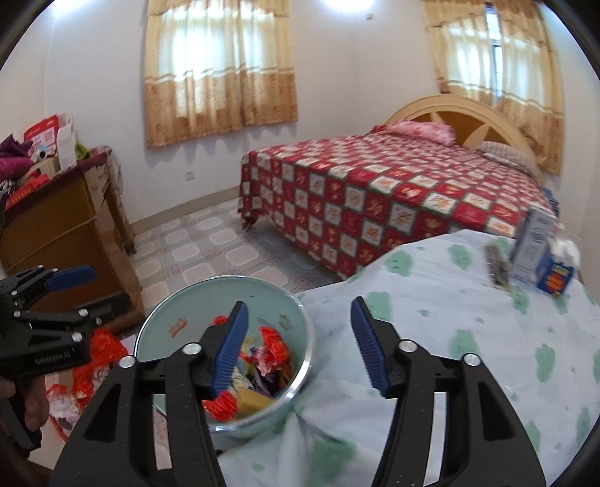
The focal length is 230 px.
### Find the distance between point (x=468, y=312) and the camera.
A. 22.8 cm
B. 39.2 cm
A

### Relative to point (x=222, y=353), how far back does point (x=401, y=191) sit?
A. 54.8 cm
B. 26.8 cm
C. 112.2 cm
A

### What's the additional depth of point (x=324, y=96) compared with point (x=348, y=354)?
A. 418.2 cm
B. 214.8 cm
B

